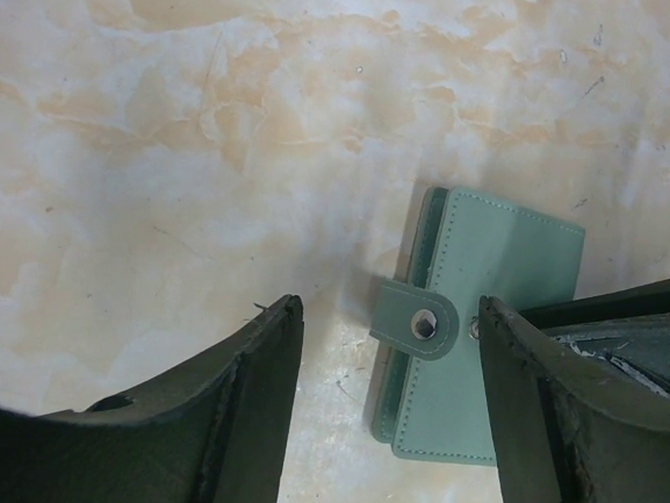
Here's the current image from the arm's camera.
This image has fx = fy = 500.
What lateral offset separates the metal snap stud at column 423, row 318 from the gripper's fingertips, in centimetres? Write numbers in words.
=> one centimetre right
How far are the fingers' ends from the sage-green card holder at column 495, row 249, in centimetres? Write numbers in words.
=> seven centimetres
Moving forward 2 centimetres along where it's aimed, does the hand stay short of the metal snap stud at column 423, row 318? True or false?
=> false
